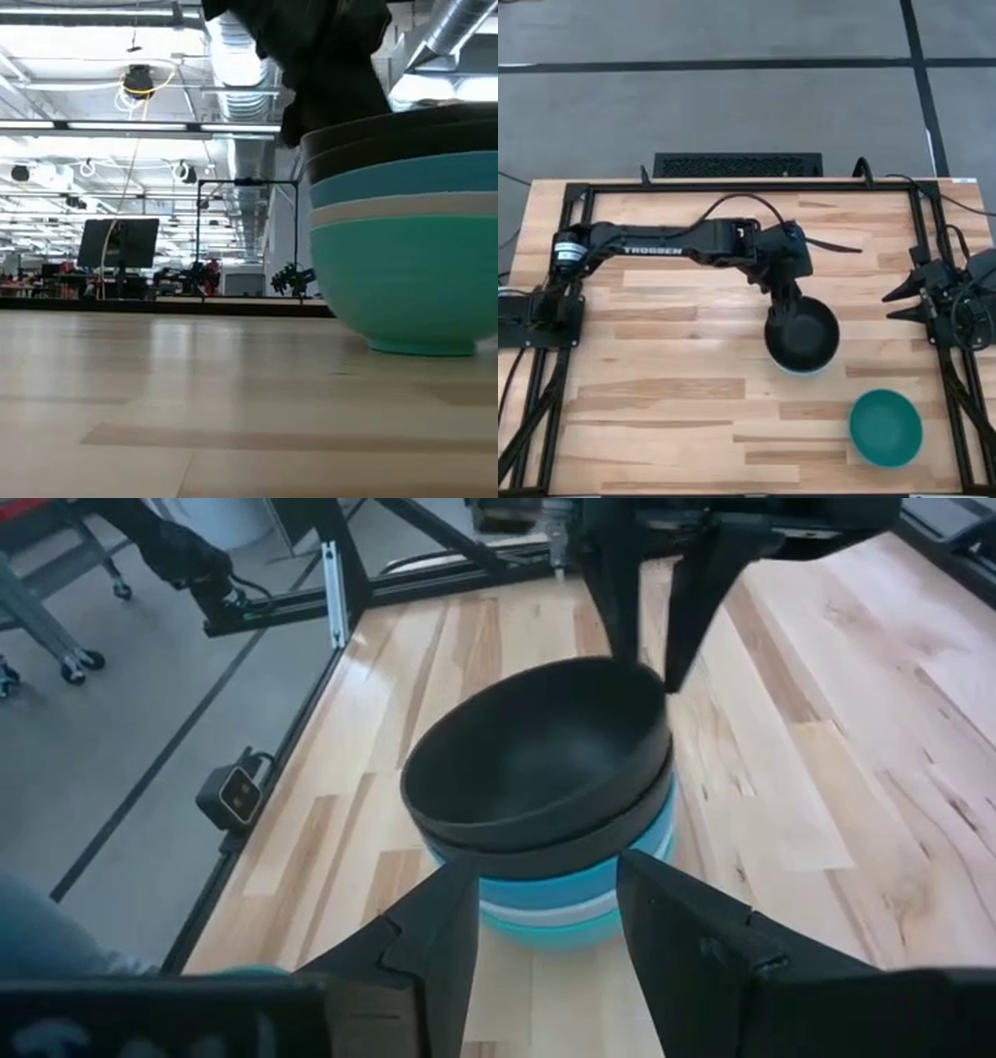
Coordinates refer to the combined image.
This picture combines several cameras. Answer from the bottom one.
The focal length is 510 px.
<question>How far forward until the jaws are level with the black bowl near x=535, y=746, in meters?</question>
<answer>0.206 m</answer>
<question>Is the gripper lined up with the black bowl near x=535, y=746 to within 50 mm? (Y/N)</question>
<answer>Y</answer>
